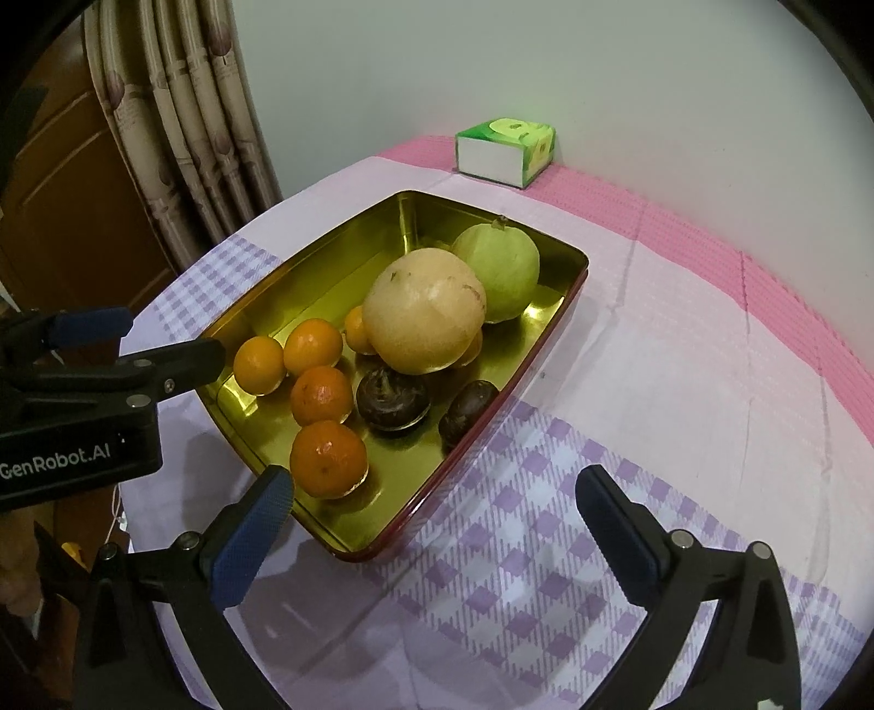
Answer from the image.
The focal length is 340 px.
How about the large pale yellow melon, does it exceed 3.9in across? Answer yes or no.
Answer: No
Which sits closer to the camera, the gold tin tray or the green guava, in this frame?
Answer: The green guava is nearer.
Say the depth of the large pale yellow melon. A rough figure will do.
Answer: It's about 6in away.
